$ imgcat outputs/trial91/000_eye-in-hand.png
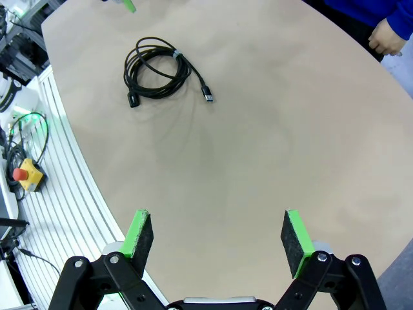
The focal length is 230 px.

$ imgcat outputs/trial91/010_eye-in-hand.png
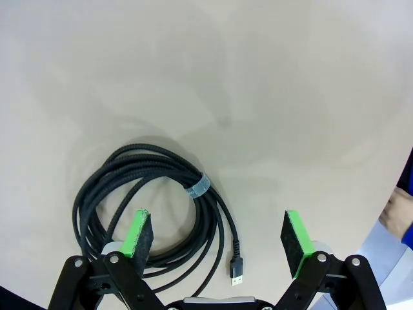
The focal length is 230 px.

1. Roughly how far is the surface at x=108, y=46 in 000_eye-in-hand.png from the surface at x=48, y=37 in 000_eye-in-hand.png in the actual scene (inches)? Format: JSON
{"answer_in": 13.3}
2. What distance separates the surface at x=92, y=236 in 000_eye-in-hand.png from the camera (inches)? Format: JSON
{"answer_in": 21.4}
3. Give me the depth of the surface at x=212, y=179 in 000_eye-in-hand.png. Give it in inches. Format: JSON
{"answer_in": 14.7}
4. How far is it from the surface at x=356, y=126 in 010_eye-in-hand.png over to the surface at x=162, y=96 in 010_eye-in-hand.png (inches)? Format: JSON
{"answer_in": 7.8}
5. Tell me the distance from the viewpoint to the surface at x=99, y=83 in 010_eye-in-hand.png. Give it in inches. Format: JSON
{"answer_in": 6.3}
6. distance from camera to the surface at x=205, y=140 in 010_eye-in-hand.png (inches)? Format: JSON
{"answer_in": 7.4}
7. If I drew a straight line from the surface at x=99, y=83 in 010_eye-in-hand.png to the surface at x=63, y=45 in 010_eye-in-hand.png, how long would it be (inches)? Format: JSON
{"answer_in": 1.8}
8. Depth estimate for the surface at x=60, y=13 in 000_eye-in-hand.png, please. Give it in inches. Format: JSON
{"answer_in": 24.3}
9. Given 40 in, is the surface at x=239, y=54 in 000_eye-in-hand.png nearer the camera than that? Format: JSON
{"answer": true}
